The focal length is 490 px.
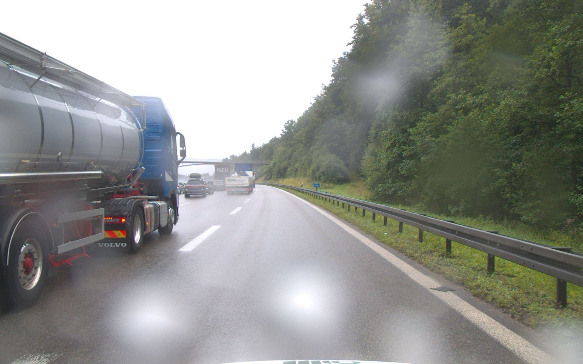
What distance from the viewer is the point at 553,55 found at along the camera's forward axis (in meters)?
15.3

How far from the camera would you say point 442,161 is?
25.0 m

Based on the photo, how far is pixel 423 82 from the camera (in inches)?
1263

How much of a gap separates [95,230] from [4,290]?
407 cm

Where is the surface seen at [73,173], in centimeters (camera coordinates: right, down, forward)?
(-354, -9, 780)

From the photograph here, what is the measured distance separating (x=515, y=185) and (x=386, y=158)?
14918mm

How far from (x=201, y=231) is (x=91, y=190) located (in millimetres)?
5640

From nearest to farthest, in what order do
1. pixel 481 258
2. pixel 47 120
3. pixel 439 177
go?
pixel 47 120 → pixel 481 258 → pixel 439 177

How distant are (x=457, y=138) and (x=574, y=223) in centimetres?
615

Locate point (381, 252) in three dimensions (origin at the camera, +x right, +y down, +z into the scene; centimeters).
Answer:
(186, 153, 1069)

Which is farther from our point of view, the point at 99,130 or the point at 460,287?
the point at 99,130

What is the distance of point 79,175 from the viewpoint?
7988 mm

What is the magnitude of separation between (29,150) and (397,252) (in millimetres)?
7354

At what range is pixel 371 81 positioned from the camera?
65596 mm

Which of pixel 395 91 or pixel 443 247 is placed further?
pixel 395 91

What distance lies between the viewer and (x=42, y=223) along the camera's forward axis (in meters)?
6.04

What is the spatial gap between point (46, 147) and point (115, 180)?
3537 mm

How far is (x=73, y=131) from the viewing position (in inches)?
300

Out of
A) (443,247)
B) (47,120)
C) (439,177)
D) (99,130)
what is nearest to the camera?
(47,120)

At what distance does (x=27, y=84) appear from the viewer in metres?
6.90

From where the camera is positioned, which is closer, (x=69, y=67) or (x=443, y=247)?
(x=69, y=67)

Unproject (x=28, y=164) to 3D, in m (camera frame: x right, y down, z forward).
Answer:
(-3.42, -0.18, 6.25)

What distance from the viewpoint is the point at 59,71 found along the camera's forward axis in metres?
7.18
